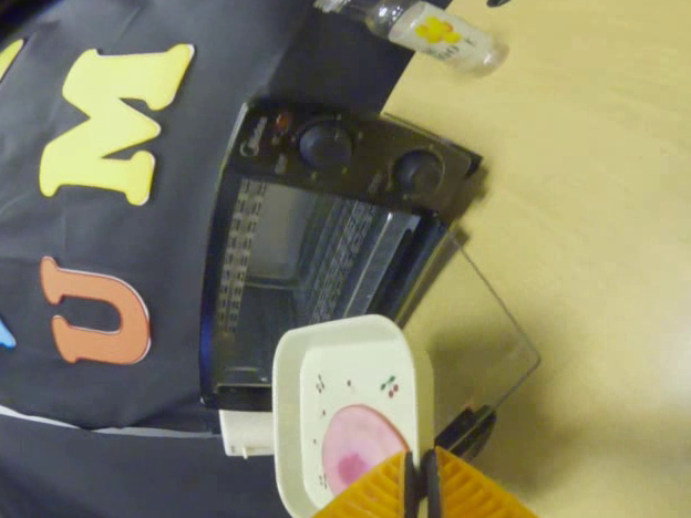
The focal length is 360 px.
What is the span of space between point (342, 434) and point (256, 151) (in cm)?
20.2

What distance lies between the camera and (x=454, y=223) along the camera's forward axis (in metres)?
0.305

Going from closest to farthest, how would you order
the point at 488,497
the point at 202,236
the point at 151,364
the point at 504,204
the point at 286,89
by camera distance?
1. the point at 488,497
2. the point at 504,204
3. the point at 286,89
4. the point at 202,236
5. the point at 151,364

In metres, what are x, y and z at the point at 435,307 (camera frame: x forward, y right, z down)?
(0.315, 0.082, 0.050)

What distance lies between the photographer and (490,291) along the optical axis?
0.832ft

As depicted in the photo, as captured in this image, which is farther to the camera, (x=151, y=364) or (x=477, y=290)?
(x=151, y=364)

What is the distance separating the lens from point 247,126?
209 mm

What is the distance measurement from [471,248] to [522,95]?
0.166 m

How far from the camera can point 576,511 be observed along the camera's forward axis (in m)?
0.128

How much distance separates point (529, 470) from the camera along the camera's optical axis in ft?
0.571

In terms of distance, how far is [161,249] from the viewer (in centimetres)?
64.7

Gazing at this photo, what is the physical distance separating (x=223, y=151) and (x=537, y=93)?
53.0 centimetres

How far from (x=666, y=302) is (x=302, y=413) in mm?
233

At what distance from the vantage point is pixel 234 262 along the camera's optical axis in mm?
288

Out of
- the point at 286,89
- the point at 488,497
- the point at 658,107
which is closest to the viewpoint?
the point at 488,497

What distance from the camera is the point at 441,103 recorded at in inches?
14.53

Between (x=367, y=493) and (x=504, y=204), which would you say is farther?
(x=504, y=204)

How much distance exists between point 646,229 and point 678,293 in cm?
4.6

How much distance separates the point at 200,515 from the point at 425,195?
98.3cm

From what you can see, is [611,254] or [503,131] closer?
[611,254]

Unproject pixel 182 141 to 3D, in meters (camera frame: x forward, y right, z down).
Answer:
(0.577, -0.310, -0.256)

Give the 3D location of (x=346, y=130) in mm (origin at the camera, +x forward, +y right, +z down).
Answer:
(223, -3, -98)

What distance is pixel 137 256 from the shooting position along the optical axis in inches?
25.18
